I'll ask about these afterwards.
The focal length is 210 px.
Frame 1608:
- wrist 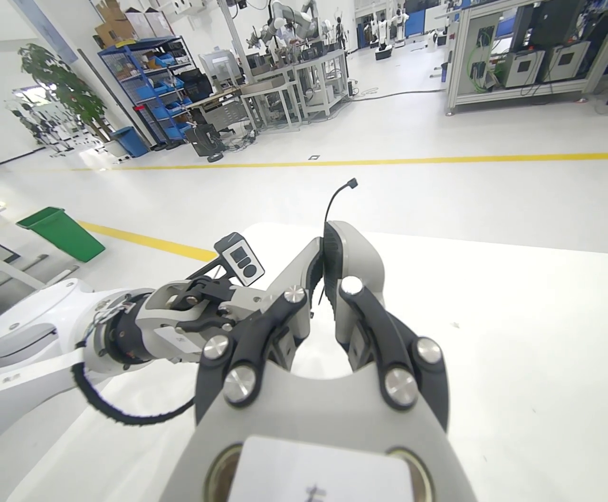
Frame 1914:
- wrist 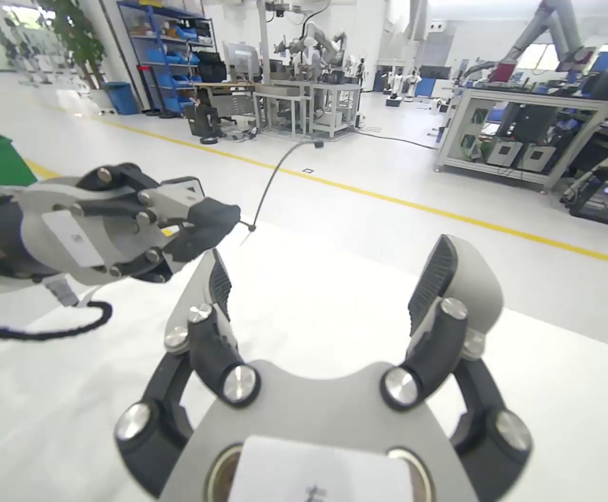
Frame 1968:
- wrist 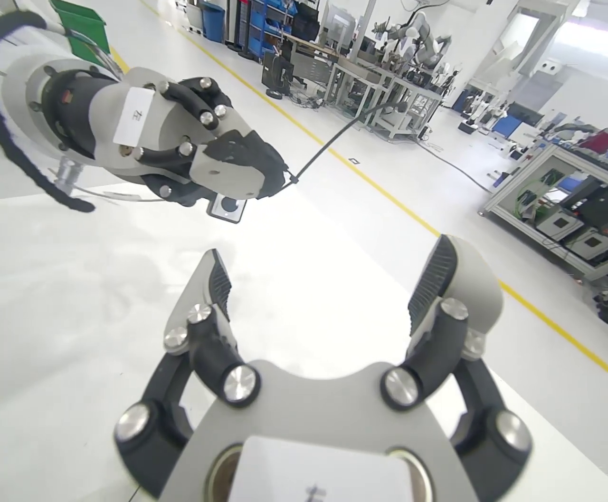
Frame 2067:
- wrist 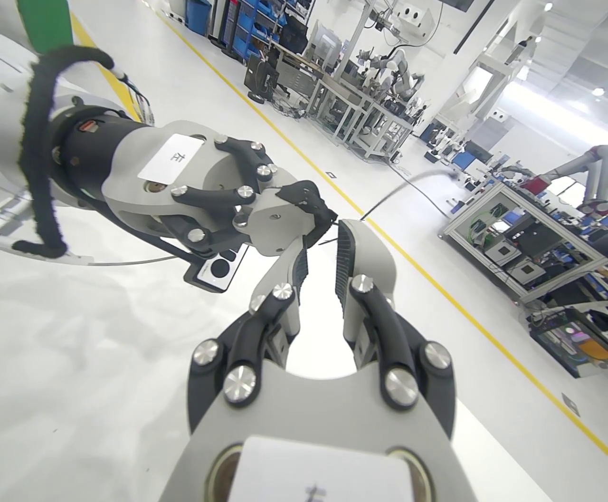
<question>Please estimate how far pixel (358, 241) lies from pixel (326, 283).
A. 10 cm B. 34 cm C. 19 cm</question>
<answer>B.</answer>
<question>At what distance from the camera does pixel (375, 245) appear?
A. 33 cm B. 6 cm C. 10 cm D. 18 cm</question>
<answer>C.</answer>
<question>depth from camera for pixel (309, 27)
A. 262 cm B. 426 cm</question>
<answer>B.</answer>
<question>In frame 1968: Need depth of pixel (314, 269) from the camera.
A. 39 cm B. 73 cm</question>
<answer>A.</answer>
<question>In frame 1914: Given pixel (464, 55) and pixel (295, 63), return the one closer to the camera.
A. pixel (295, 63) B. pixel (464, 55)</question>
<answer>A.</answer>
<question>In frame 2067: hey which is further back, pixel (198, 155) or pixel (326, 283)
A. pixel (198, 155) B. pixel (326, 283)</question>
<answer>B.</answer>
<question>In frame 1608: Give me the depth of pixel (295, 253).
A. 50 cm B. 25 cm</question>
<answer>A.</answer>
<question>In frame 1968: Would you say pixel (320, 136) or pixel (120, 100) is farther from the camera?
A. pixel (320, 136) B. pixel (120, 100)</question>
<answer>A.</answer>
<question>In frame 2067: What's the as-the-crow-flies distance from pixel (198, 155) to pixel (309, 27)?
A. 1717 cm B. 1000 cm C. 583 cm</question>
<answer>C.</answer>
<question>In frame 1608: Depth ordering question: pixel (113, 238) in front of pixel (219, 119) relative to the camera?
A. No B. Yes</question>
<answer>B.</answer>
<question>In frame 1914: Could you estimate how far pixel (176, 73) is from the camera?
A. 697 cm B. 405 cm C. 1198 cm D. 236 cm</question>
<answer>B.</answer>
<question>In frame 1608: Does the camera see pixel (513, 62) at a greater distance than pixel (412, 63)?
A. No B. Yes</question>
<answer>A.</answer>
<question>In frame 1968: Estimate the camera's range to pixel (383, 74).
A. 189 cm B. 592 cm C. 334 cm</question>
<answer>C.</answer>
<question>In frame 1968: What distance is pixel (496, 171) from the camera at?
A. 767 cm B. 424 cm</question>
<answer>B.</answer>
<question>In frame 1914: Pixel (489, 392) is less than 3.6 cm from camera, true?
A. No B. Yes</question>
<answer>A.</answer>
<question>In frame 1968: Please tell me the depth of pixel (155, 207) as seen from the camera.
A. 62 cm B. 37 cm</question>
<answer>B.</answer>
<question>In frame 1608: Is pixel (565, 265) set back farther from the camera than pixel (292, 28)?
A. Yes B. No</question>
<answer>B.</answer>
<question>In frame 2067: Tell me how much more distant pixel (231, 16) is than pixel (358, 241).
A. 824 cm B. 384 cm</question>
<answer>B.</answer>
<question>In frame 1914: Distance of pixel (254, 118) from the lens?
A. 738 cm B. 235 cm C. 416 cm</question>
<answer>C.</answer>
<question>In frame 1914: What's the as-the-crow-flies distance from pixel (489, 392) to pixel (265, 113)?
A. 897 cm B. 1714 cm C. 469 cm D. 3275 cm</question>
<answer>C.</answer>
